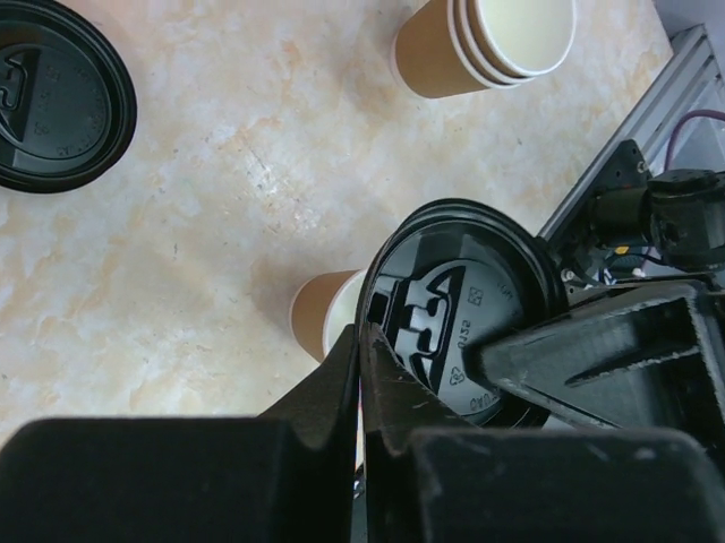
Q: lateral offset of the black lid seen at [23, 84] from the end effector's fingertips. Measure in m. Count right as positive. Answer: -0.170
Along the approach axis only, how far from the fingertips to the black lid seen at [23, 84] (m)? Answer: 0.147
